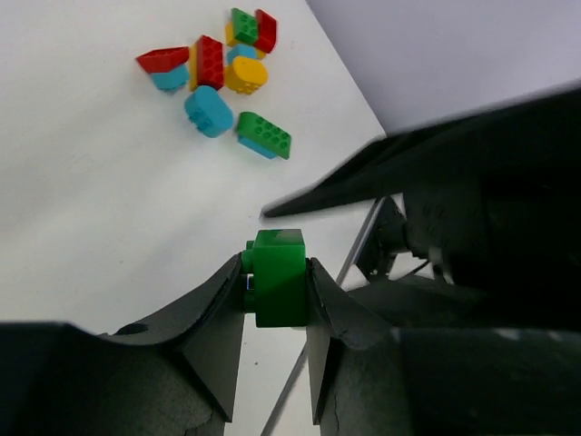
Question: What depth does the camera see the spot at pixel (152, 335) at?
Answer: 7 centimeters

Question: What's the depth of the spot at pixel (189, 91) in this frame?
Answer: 47 centimeters

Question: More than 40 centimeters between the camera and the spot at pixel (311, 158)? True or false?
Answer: True

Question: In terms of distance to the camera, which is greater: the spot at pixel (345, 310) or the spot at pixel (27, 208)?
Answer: The spot at pixel (27, 208)

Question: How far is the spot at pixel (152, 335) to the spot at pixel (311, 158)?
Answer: 57 centimeters

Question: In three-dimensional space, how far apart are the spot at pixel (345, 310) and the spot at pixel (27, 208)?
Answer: 35 centimeters

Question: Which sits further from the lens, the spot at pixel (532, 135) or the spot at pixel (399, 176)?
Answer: The spot at pixel (399, 176)

